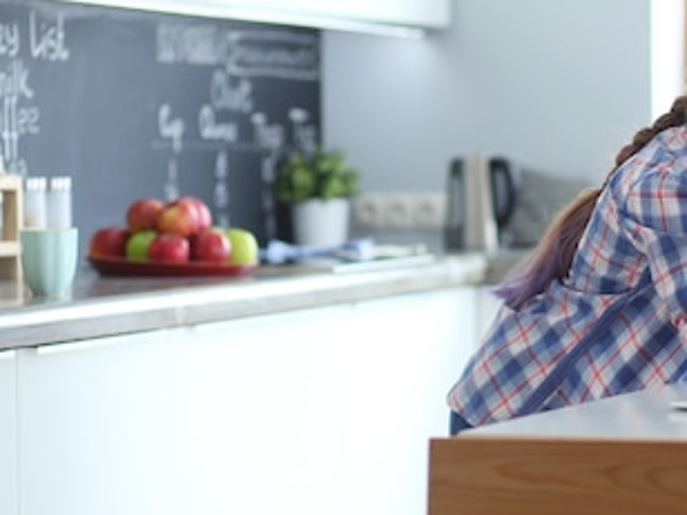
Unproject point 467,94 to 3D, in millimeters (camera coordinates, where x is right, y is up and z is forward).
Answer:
(284, 373, 5213)

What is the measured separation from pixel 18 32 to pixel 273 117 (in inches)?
39.5

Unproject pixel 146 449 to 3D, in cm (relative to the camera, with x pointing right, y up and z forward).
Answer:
(-31, -30, 361)

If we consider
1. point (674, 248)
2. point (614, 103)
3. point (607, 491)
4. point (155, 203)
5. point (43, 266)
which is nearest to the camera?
point (607, 491)

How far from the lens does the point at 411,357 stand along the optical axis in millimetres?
4485

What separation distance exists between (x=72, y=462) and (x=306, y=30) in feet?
6.84

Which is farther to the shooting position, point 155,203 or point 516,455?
point 155,203

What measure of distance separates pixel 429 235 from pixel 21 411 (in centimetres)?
207

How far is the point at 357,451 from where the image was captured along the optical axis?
429 centimetres

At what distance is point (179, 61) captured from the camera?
479 centimetres

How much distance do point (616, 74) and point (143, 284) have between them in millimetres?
1591

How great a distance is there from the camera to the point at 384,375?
4389 millimetres

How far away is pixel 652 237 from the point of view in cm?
285

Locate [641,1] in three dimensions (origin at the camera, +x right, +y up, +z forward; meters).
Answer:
(0.65, 0.56, 4.99)

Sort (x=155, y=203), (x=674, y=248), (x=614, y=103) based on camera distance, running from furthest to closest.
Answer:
(x=614, y=103) → (x=155, y=203) → (x=674, y=248)

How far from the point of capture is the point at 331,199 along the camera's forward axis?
5081 millimetres

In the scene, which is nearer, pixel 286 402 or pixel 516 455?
pixel 516 455

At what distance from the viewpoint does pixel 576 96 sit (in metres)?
5.08

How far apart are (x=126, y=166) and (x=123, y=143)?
5 cm

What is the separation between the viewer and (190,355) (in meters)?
3.73

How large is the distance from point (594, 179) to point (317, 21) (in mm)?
752

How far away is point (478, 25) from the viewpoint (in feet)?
17.0

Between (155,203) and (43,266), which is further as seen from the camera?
(155,203)
